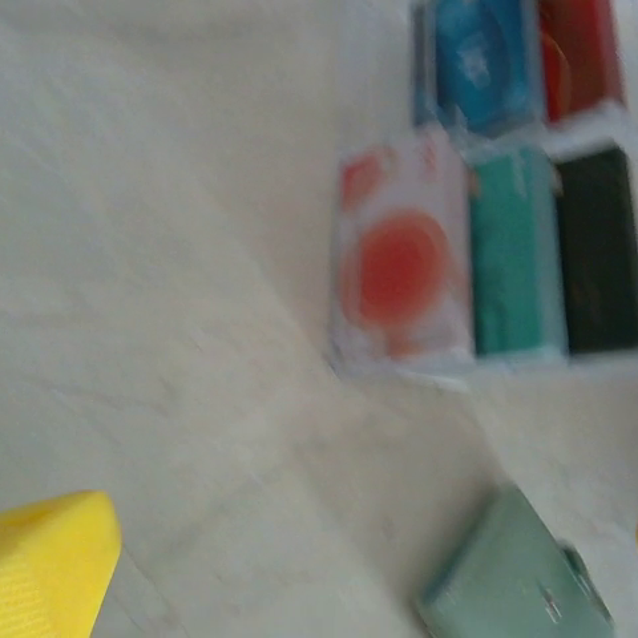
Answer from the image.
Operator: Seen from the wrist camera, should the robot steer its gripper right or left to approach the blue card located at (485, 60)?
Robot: right
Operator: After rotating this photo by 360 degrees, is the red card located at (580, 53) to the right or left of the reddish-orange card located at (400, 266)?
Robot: right
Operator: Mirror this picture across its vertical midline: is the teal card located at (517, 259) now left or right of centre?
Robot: left
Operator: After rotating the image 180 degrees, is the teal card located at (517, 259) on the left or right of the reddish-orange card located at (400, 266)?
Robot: left
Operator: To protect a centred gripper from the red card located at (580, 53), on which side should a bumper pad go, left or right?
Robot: right
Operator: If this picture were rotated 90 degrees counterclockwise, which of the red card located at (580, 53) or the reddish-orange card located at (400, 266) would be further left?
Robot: the red card
